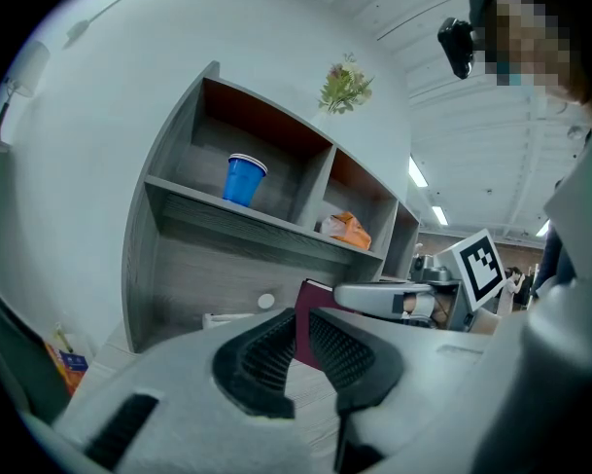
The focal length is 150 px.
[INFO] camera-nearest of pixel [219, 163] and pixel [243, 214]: Pixel [243, 214]
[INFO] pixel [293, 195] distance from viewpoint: 41.1 centimetres
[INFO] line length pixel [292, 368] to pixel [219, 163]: 54.8 centimetres
